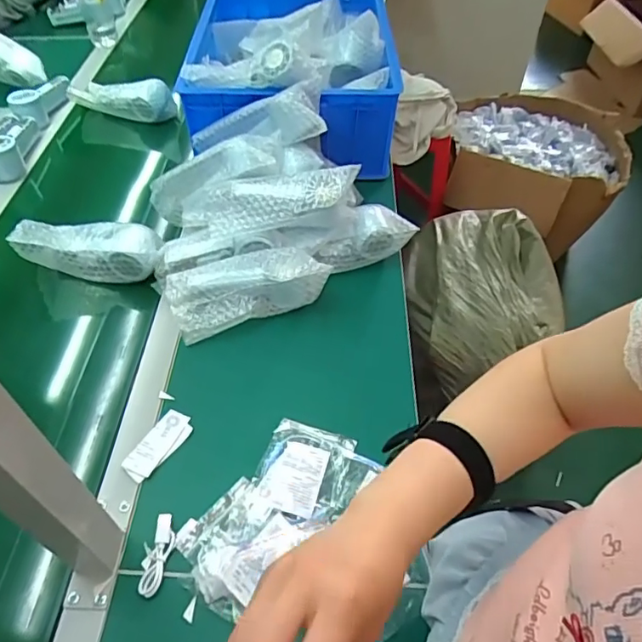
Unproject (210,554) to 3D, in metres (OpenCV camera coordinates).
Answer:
(-0.102, 0.215, 0.488)

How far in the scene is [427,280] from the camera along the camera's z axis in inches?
56.56

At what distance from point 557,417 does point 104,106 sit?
984mm

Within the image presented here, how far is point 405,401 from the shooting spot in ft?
2.143

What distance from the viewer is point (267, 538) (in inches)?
19.26

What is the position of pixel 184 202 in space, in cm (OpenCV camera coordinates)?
(-20.8, -18.0, 79.0)

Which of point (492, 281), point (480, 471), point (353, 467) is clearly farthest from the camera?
point (492, 281)

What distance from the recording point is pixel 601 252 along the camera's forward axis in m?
1.799

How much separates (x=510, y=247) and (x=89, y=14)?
1.169 meters

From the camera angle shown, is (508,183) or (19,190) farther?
(508,183)

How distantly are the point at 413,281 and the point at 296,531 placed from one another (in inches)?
39.86

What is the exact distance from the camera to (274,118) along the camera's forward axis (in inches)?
28.75

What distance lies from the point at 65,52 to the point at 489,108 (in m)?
1.240

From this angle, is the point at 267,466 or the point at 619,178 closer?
the point at 267,466

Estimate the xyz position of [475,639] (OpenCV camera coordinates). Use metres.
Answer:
(0.101, 0.207, 0.351)

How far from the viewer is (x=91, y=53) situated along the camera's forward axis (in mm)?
1201

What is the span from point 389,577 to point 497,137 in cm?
158.8

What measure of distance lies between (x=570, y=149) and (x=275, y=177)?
1.228 metres

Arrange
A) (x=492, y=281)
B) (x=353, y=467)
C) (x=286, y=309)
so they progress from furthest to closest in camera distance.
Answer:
(x=492, y=281) > (x=286, y=309) > (x=353, y=467)

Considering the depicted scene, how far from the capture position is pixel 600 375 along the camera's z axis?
0.374 metres

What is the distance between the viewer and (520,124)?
1654 mm

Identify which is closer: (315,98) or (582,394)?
(582,394)

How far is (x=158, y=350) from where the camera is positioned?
680 mm
